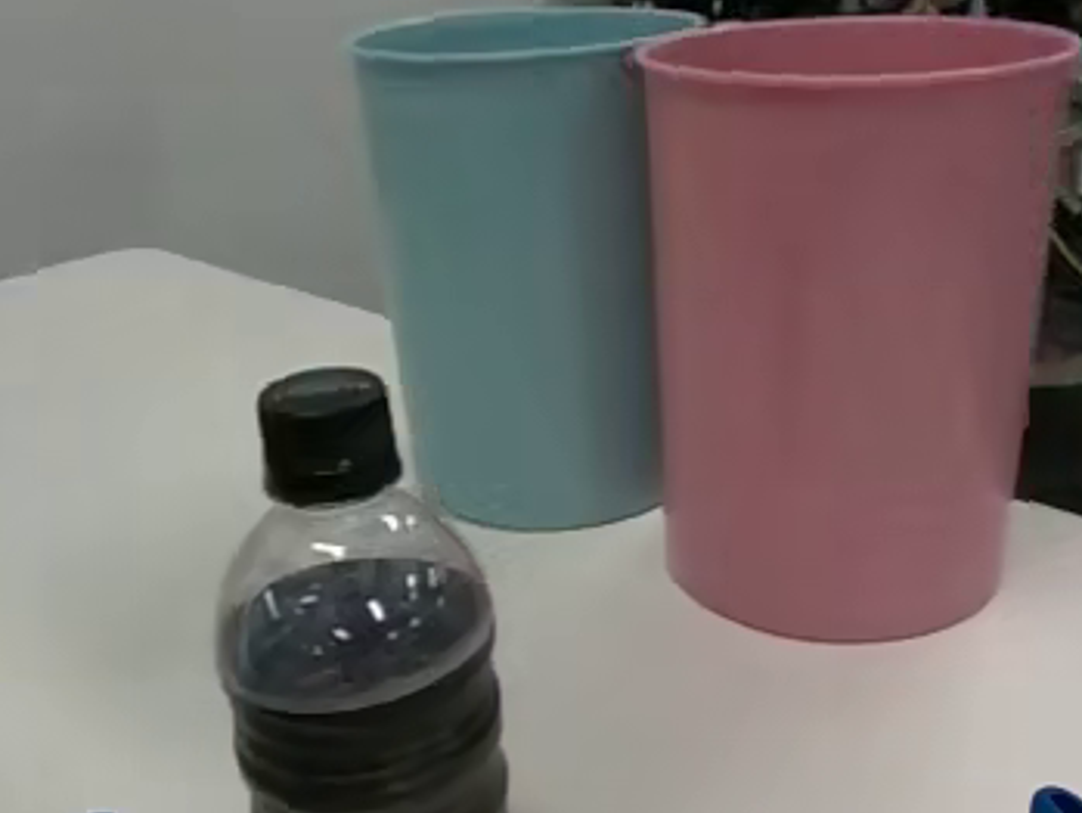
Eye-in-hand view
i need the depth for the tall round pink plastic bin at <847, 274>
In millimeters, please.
421mm

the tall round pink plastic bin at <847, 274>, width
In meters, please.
0.141m

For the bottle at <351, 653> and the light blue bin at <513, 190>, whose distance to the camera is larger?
the light blue bin

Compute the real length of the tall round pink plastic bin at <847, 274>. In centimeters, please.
26.5cm

